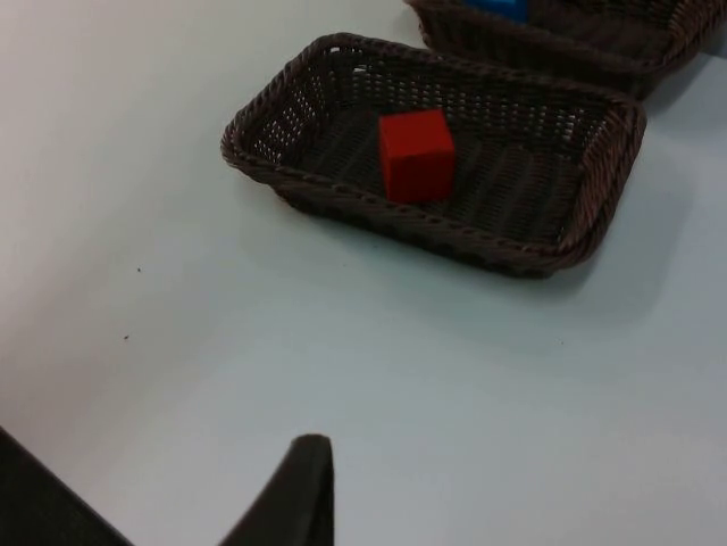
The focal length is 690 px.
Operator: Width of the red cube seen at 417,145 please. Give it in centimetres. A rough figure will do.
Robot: 6
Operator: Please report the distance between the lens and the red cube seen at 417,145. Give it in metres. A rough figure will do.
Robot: 0.51
